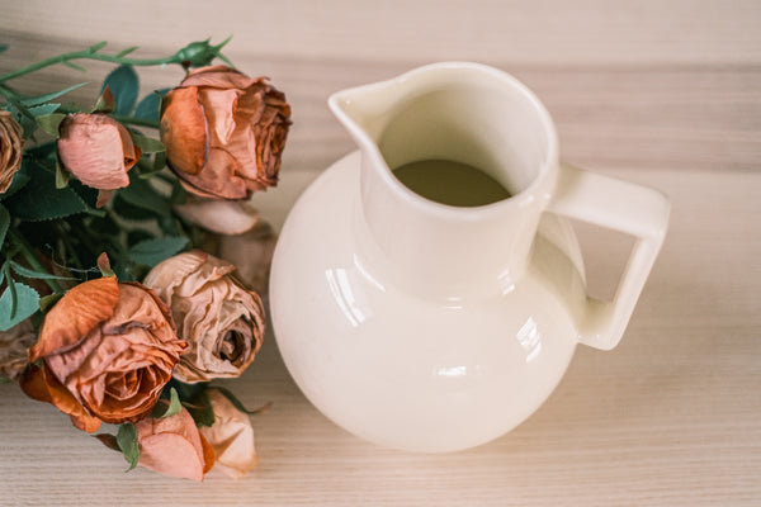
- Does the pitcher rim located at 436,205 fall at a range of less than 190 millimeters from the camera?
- no
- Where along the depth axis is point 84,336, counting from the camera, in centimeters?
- 46.4 centimeters
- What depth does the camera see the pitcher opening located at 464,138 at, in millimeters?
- 496 millimeters
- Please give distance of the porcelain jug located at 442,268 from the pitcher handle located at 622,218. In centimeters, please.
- 7.4 centimeters
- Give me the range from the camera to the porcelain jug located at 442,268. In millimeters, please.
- 456 millimeters
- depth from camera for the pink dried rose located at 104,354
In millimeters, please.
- 465 millimeters
